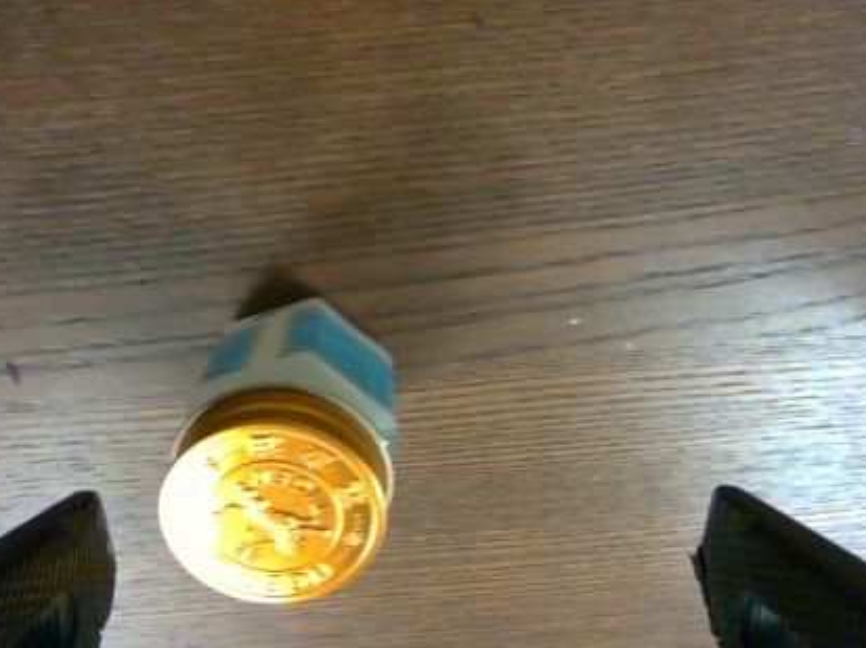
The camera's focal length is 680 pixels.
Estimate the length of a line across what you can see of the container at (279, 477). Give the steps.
True span ≈ 6.0 cm
Edge pixels: (251, 601), (325, 306)
Apparent span = √((325 - 251)² + (601 - 306)²) = 304 px
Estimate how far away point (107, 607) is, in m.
0.094
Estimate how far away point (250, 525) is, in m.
0.115
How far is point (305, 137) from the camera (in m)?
0.146
